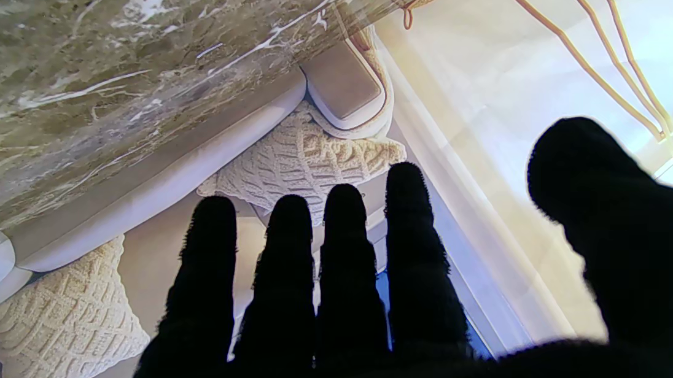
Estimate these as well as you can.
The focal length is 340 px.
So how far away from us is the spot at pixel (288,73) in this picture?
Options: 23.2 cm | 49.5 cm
49.5 cm

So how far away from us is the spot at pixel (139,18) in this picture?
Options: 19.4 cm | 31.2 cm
19.4 cm

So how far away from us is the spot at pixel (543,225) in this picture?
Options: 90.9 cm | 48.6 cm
48.6 cm

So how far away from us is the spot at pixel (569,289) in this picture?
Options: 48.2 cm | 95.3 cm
48.2 cm

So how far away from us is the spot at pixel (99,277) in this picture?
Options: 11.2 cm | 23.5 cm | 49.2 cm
49.2 cm

